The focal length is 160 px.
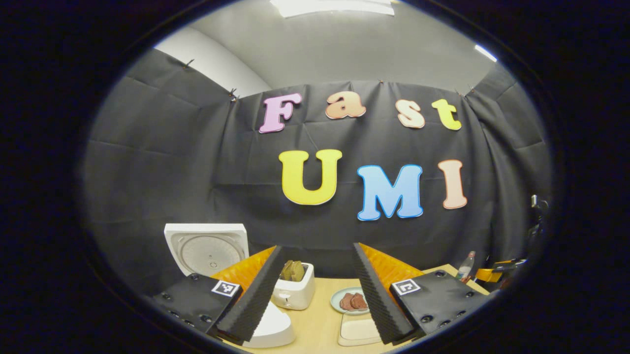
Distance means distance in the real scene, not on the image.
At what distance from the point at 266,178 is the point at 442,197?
1.01m

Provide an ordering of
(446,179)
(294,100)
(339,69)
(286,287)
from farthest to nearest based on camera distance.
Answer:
(339,69) > (294,100) > (446,179) > (286,287)

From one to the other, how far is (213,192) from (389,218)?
1118 mm

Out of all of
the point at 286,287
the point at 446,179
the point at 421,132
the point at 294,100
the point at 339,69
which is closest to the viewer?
the point at 286,287

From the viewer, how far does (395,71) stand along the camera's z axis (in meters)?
1.54

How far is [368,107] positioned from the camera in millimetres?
825

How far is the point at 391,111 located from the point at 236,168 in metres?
1.06

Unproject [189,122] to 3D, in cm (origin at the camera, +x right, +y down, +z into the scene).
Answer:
(-83.0, -42.0, 71.3)

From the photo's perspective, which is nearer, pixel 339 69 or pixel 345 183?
pixel 345 183

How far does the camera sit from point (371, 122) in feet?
2.64

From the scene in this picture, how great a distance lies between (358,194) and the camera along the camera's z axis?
0.78 meters

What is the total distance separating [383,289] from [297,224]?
797 mm

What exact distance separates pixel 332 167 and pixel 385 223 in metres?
0.44

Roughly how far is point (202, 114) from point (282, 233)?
1062 mm

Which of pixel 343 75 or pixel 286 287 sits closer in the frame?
pixel 286 287

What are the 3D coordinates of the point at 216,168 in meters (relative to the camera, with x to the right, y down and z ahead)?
(-0.712, -0.087, 0.966)

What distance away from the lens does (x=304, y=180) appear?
863mm

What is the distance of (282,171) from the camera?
886 millimetres

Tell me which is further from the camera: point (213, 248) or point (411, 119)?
point (411, 119)

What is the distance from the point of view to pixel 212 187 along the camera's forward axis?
36.24 inches

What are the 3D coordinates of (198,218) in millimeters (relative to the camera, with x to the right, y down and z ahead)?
(-758, 286, 772)

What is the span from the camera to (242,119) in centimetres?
102.8

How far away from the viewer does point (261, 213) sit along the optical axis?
867 mm
